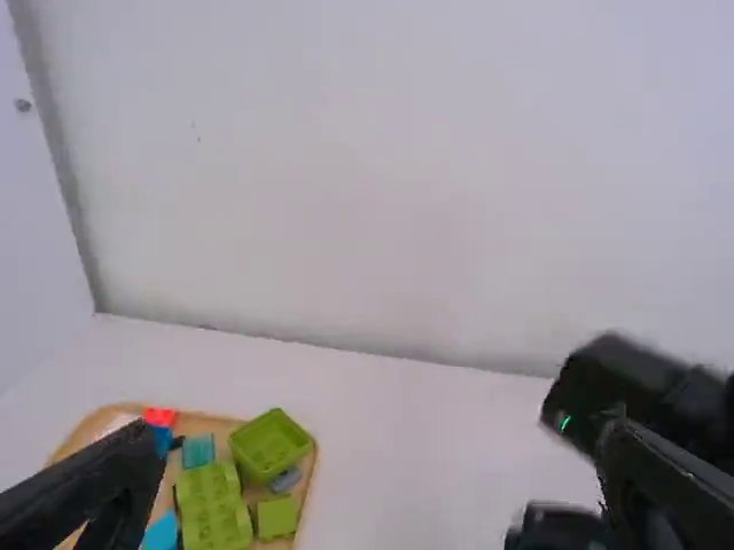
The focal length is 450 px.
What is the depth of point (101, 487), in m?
0.075
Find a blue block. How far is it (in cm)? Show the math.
Pixel: (287, 480)
Opposite edges: (273, 491), (299, 470)
Span in pixels = √((299 - 273)² + (491 - 470)²) = 33 px
Actual span ≈ 3.2 cm
Depth = focal length × actual span / span in pixels = 450 × 3.2 / 33 = 43.6 cm
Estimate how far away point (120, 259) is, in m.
0.671
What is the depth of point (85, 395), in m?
0.543
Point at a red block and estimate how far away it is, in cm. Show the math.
Pixel: (158, 417)
Opposite edges: (143, 415), (173, 418)
Span in pixels = √((173 - 143)² + (418 - 415)²) = 30 px
Actual span ≈ 3.2 cm
Depth = focal length × actual span / span in pixels = 450 × 3.2 / 30 = 48.0 cm
